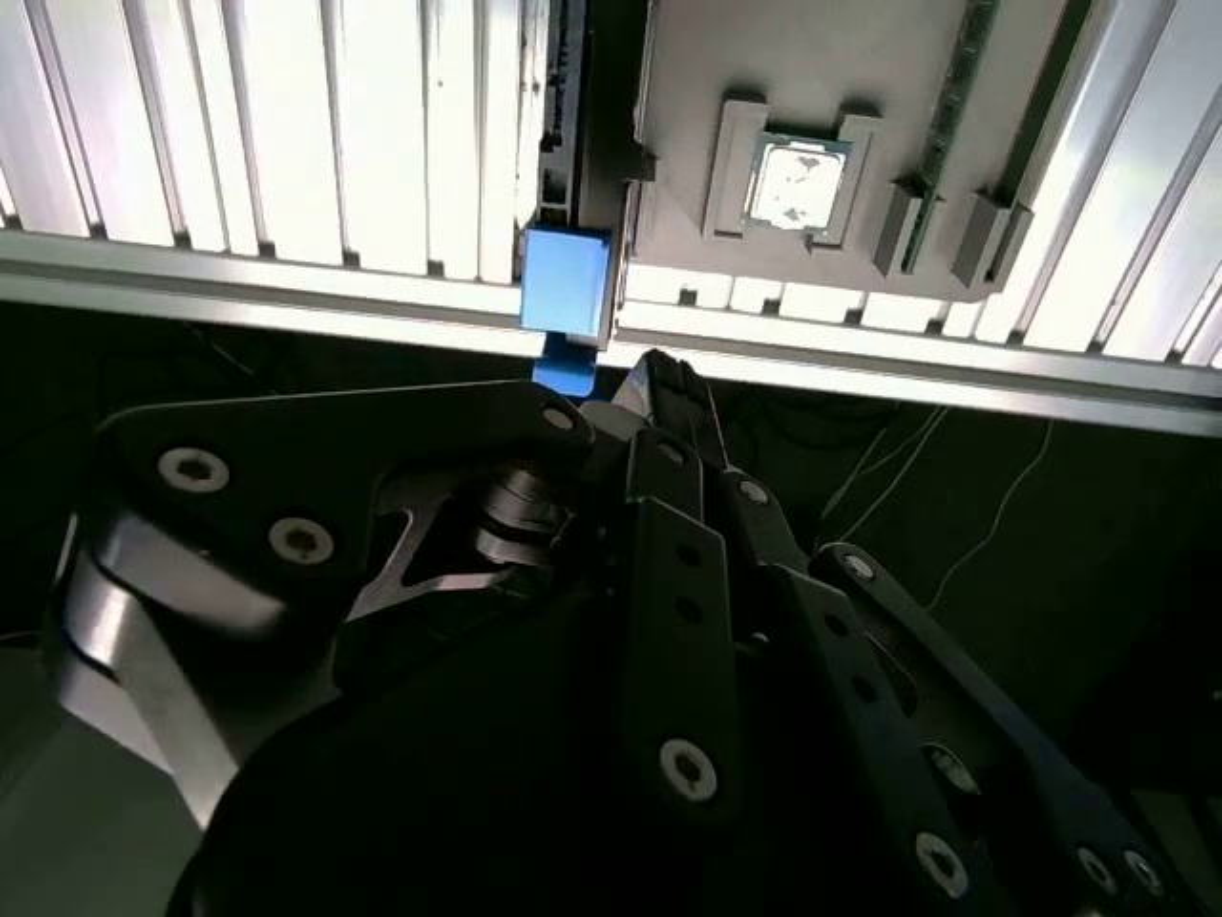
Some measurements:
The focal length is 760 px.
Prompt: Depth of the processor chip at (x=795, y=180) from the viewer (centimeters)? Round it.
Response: 30 cm from the camera.

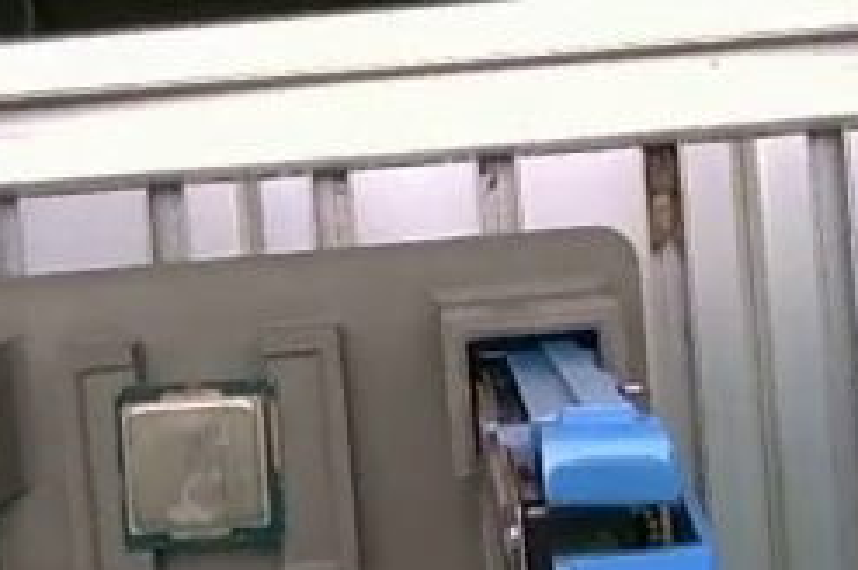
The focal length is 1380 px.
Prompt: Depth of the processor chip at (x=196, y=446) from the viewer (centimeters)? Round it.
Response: 31 cm from the camera.

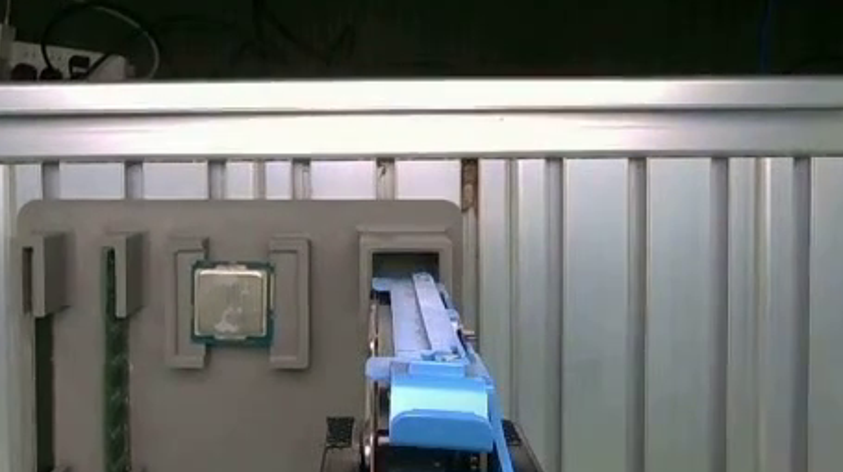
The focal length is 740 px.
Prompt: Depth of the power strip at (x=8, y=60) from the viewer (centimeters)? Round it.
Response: 116 cm from the camera.

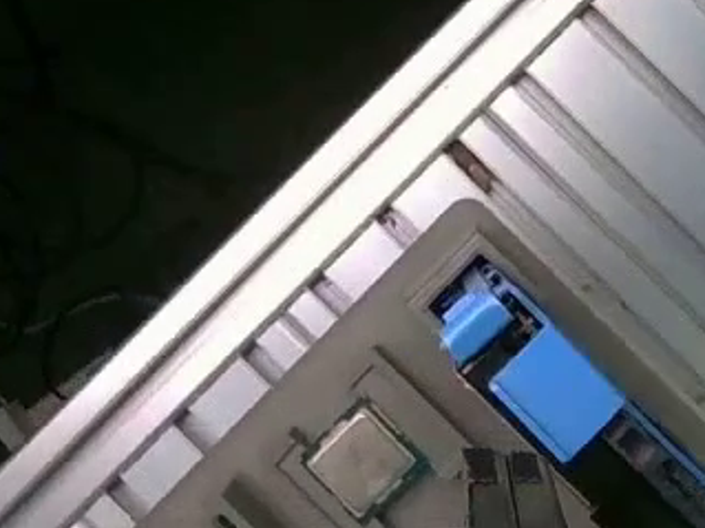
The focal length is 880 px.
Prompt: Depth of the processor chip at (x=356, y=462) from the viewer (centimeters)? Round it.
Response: 34 cm from the camera.

